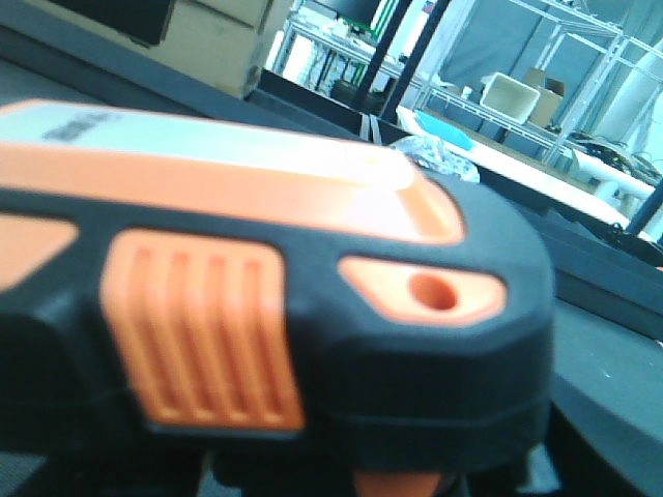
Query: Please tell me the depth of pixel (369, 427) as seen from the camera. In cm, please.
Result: 6.0 cm
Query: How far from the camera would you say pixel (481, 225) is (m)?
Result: 0.080 m
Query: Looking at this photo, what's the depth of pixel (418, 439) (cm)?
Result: 6.1 cm
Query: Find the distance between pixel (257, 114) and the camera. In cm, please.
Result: 67.8 cm
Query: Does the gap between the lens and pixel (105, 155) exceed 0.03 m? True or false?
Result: True
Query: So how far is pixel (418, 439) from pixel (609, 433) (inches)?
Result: 1.5 in
